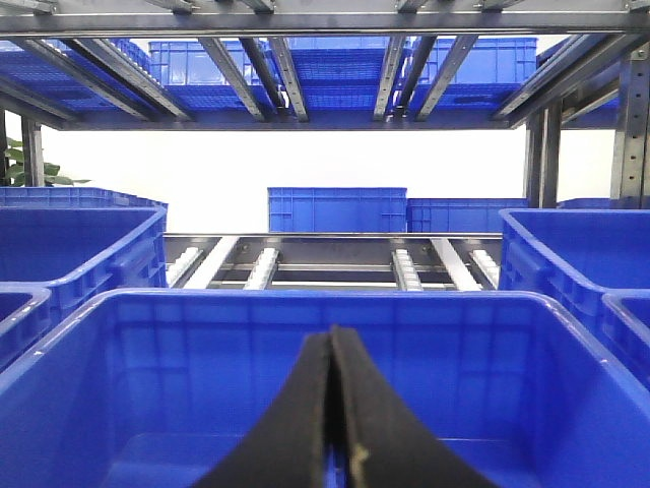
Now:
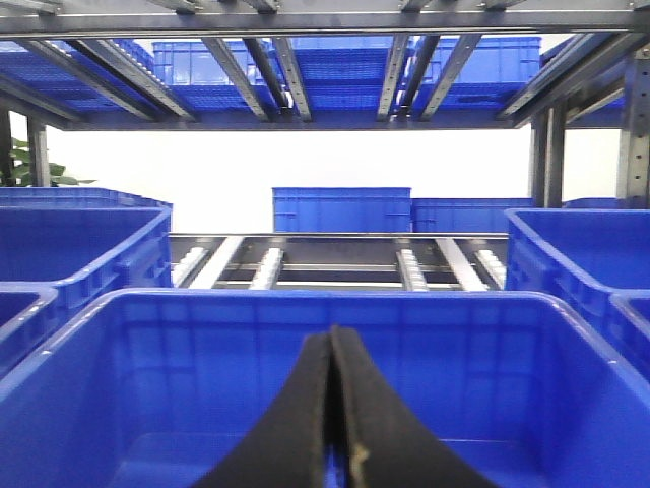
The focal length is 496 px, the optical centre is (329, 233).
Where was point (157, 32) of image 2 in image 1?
[154, 31]
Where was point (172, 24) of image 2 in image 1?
[168, 24]
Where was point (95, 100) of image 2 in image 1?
[91, 99]
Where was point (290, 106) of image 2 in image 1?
[287, 106]
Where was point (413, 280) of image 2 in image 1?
[408, 279]
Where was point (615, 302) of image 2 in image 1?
[608, 302]
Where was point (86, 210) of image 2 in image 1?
[81, 210]
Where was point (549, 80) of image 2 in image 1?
[545, 81]
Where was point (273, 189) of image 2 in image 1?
[269, 189]
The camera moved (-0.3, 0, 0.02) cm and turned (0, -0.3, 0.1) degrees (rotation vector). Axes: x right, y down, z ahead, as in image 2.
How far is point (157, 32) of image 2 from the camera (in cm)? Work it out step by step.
Match in image 1: (154, 31)
Lens distortion: small
Without the rotation = (154, 31) rotated by (0, 0.3, -0.1) degrees = (157, 32)
Shift in x = 157 - 157 = 0 px, too small to triangulate
Depth ≈ 103.0 cm
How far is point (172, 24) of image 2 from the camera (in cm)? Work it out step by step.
Match in image 1: (168, 24)
Lens distortion: small
Without the rotation = (168, 24) rotated by (0, 0.3, -0.1) degrees = (171, 25)
Shift in x = 171 - 172 = -1 px, too small to triangulate
Depth ≈ 102.4 cm
